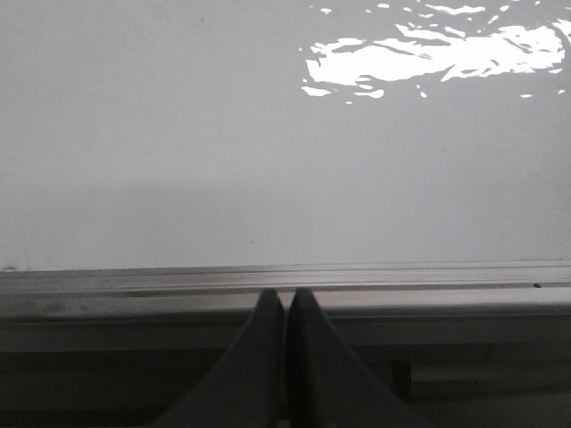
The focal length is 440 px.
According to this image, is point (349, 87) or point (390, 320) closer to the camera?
point (390, 320)

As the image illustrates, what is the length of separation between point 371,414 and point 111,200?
158mm

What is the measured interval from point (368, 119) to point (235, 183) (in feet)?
0.214

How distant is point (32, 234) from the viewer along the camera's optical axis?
190 millimetres

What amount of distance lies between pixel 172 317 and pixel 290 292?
0.156ft

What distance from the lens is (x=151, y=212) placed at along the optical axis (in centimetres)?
19.1

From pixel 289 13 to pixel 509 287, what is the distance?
0.499 ft

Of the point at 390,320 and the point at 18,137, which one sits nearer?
the point at 390,320

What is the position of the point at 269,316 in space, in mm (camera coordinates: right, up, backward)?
(-3, -26, -95)

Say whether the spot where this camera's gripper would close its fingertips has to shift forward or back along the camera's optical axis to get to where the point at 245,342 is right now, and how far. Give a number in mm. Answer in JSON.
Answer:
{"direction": "back", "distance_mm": 31}

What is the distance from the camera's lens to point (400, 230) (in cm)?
18.6

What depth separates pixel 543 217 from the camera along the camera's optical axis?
0.607ft

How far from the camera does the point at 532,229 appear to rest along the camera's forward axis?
0.605 ft

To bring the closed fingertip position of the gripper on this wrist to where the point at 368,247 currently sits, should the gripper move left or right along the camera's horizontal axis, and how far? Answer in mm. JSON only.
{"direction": "right", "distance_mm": 35}

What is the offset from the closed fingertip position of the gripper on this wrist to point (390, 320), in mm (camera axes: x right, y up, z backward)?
(42, -17, -60)

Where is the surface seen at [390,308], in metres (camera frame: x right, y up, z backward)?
(0.042, -0.045, -0.177)

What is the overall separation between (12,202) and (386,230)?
0.531 ft

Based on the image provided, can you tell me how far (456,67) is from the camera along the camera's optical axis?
0.647 ft

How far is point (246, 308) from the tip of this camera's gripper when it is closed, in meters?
0.063

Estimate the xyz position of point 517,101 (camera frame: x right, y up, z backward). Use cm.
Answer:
(10.1, 4.1, -19.4)

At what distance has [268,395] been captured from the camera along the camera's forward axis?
0.224ft

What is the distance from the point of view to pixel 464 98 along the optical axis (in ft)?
0.639

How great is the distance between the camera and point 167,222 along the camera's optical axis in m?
0.190

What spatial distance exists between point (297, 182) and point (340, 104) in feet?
0.131
